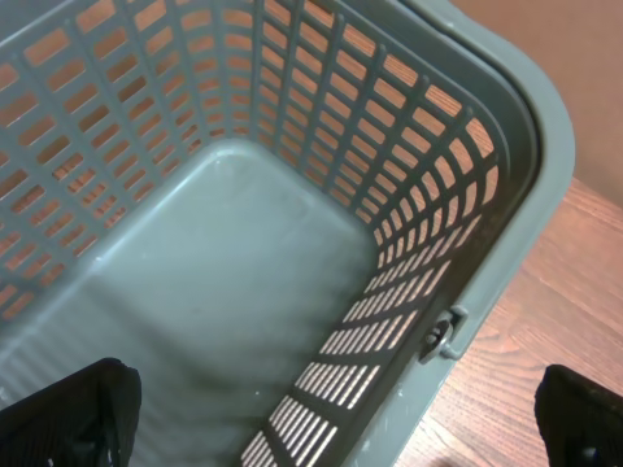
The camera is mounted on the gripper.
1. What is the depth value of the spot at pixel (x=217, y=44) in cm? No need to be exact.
36 cm.
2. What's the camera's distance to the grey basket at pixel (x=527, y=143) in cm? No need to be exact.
22 cm.
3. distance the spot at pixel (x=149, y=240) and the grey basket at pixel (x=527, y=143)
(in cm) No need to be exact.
36 cm.
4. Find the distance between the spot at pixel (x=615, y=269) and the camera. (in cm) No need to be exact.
52 cm.
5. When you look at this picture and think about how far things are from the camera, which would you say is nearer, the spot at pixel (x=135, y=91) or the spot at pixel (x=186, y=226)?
The spot at pixel (x=135, y=91).
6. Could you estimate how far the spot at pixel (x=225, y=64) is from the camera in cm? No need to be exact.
39 cm.
